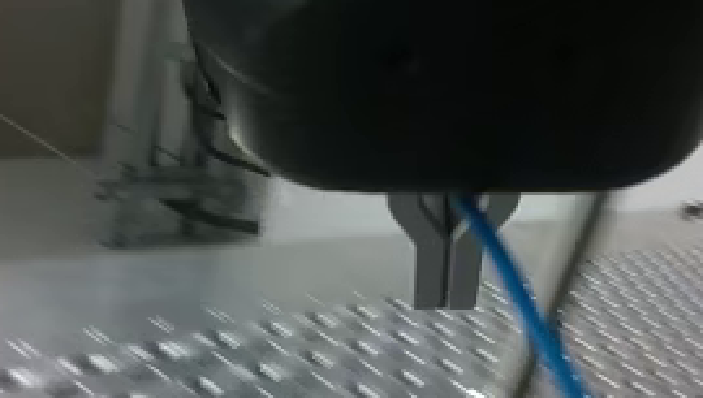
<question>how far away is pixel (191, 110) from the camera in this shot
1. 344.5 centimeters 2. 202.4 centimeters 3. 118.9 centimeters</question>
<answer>2.</answer>
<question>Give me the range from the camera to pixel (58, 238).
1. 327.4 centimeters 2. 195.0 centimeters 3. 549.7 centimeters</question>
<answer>2.</answer>
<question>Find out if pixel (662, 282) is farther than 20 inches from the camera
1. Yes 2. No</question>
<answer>2.</answer>
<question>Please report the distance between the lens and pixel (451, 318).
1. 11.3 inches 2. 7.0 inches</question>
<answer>1.</answer>
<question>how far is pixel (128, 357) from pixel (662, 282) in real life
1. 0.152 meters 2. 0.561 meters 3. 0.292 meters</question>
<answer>3.</answer>
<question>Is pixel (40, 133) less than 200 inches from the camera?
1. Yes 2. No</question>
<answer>1.</answer>
